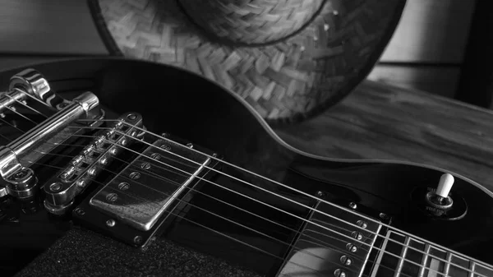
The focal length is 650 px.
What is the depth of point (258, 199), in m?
0.428
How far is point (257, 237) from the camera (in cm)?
40.2
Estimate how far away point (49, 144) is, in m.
0.458
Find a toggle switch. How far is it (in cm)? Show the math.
Pixel: (441, 193)
Edges: (436, 208), (449, 173)
Span in the image = sqrt((449 - 436)^2 + (208 - 173)^2) = 37 px
Physical span: about 2.3 cm
Distance from the camera = focal length * physical span / span in the image = 650 * 2.3 / 37 = 40.4 cm
